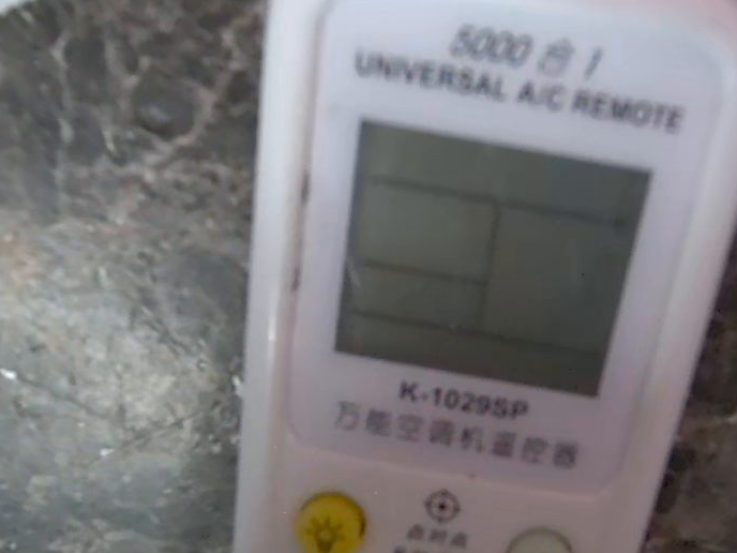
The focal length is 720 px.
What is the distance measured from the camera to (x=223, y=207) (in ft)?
0.33

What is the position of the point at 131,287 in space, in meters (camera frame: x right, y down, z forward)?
(-0.033, 0.002, 0.104)

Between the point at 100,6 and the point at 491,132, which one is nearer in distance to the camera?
the point at 491,132

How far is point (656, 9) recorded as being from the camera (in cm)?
7.1

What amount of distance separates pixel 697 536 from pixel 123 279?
0.09 metres

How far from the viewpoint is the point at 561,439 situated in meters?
0.08

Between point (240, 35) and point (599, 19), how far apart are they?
0.04 meters

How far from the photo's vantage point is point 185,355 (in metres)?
0.10

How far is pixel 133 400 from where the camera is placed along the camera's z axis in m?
0.11

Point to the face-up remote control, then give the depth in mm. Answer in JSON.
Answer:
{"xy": [491, 438], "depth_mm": 83}

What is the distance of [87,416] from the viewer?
0.11m

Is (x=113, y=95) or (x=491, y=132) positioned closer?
(x=491, y=132)

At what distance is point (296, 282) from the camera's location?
0.267 ft

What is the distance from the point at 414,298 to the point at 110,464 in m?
0.06

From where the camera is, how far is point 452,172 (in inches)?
3.03

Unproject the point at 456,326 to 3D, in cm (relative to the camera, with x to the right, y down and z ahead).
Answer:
(1.0, 0.6, 8.1)

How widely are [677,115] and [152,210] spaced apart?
66 millimetres

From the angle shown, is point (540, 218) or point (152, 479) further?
point (152, 479)
